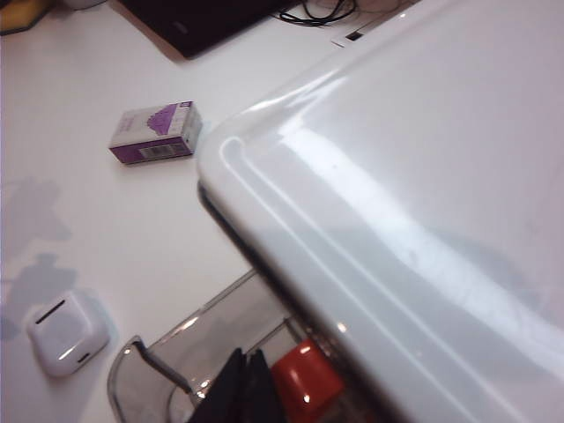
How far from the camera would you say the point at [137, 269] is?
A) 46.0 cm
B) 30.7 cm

B

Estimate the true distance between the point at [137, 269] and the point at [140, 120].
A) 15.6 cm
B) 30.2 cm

A

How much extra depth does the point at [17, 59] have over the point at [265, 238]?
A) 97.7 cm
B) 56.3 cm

B

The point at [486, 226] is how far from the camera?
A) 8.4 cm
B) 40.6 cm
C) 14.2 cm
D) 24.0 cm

A

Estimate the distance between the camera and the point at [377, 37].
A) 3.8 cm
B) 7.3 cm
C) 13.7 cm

C

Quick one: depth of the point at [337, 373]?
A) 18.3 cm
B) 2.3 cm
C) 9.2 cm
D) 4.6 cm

C

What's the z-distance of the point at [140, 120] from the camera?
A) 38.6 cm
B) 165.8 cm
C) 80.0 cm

A

